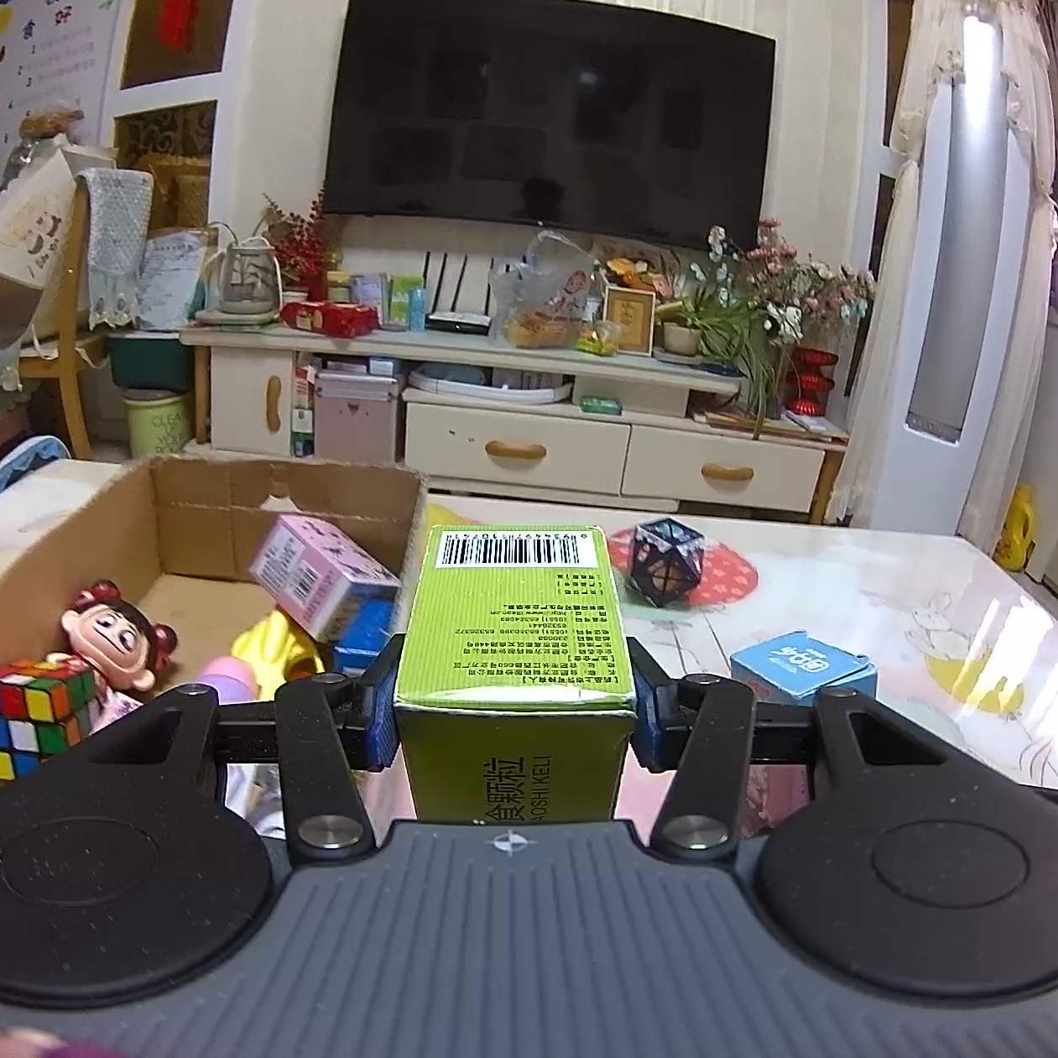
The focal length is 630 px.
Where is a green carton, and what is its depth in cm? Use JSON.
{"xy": [514, 606], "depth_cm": 13.4}
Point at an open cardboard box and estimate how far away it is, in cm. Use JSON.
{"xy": [200, 513], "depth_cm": 39.2}
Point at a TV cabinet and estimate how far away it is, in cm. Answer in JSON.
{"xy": [518, 438], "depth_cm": 142.4}
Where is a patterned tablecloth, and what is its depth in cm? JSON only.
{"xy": [930, 606], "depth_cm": 49.0}
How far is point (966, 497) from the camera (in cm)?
130.1
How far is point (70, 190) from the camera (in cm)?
104.8
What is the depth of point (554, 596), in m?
0.136
